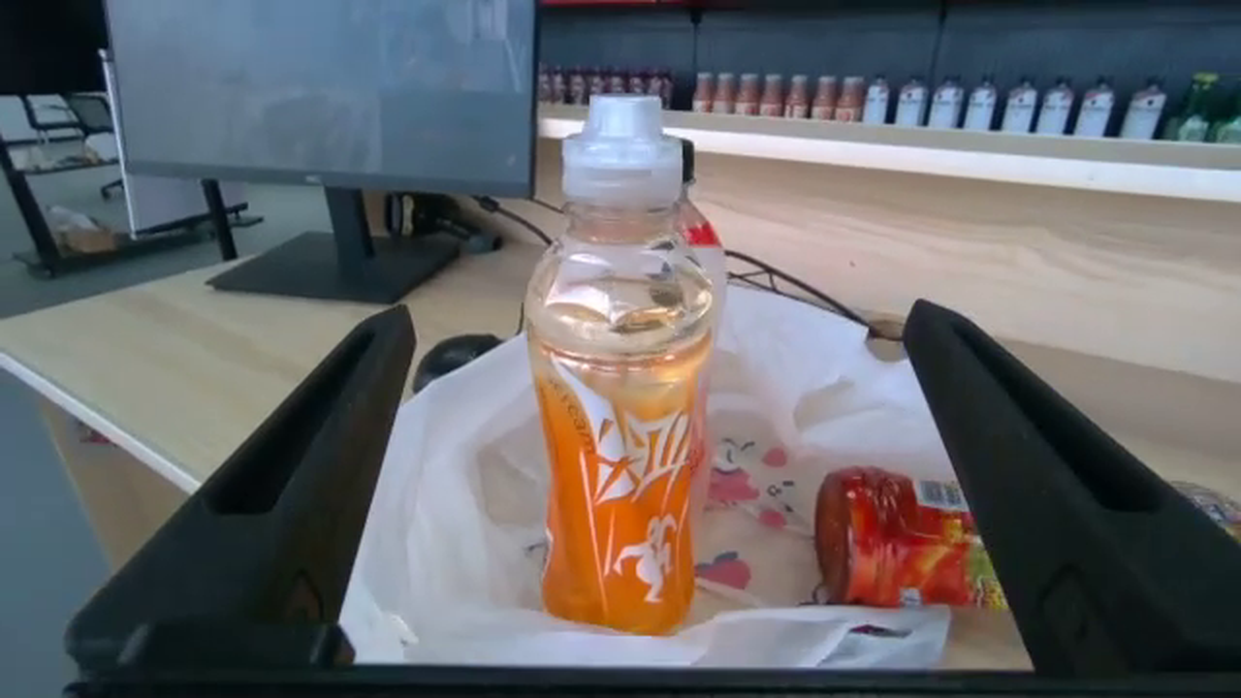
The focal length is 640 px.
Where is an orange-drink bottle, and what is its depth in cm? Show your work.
Pixel: (621, 446)
Edge pixels: (531, 354), (706, 372)
Apparent size = √((706 − 531)² + (372 − 354)²) = 176 px
True size ≈ 6.5 cm
Depth = focal length × true size ÷ apparent size = 640 × 6.5 ÷ 176 = 23.6 cm
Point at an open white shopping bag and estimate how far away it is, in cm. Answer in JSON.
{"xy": [466, 503], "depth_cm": 37.8}
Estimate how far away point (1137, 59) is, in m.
1.743
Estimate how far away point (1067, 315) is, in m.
0.585
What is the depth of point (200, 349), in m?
0.600
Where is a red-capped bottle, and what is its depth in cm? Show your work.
Pixel: (896, 532)
Edge pixels: (909, 477), (909, 605)
Apparent size = 605 − 477 = 128 px
True size ≈ 6.0 cm
Depth = focal length × true size ÷ apparent size = 640 × 6.0 ÷ 128 = 30.0 cm
